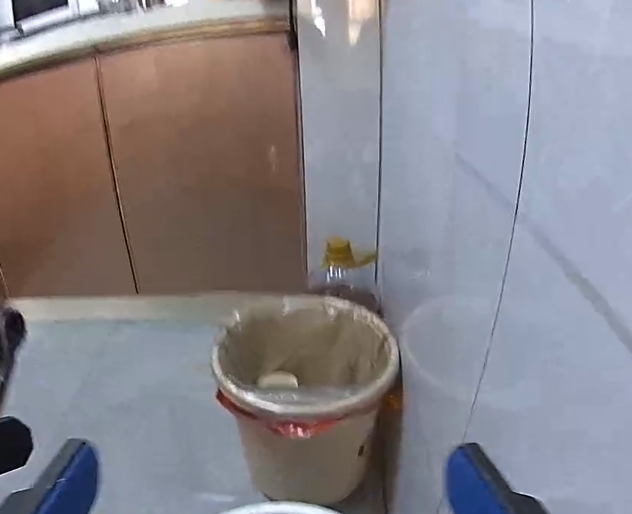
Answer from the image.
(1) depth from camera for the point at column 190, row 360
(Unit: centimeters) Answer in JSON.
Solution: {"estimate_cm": 107.6}
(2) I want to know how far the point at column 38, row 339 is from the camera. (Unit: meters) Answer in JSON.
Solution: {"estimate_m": 1.143}
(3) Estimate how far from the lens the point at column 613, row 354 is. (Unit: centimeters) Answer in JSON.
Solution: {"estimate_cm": 16.1}
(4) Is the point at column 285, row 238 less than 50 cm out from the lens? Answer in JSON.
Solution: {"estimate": false}
